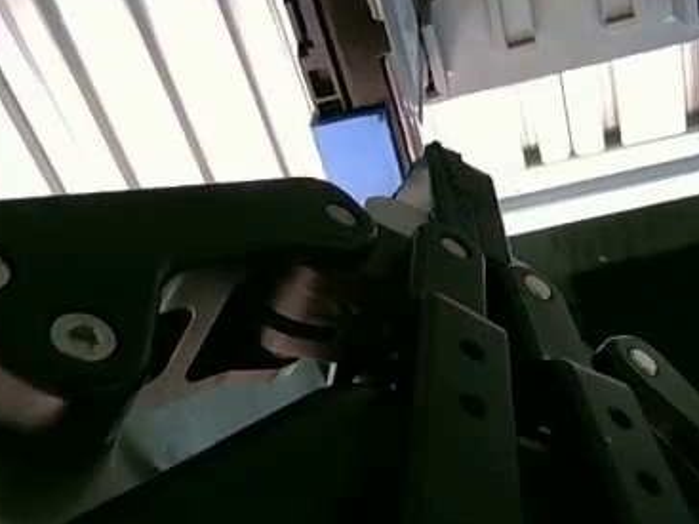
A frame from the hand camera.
Along the camera's viewing axis, the spot at (254, 18) is 13.5 inches out.
The vector from the spot at (618, 29) to the spot at (677, 290) has a length of 40.4 inches.
The distance between the lens and the spot at (618, 29) is 12.7 inches.
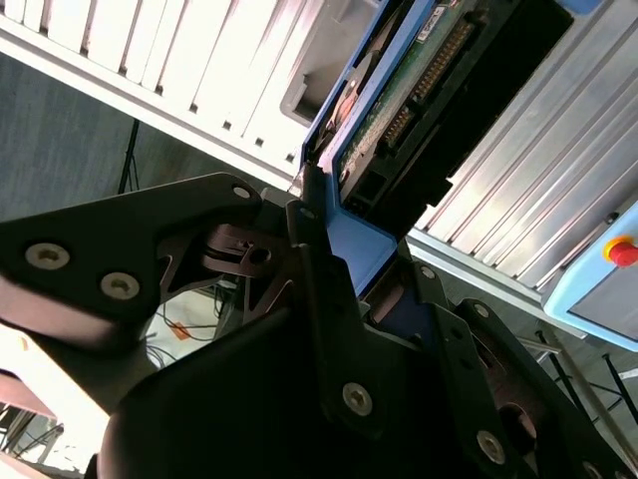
Along the camera's viewing axis, the spot at (602, 321) is 21.7 inches out.
The vector from the spot at (197, 232) to the spot at (191, 309) has a length of 57.5 inches.
The distance between the lens and the spot at (520, 259) is 21.1 inches.
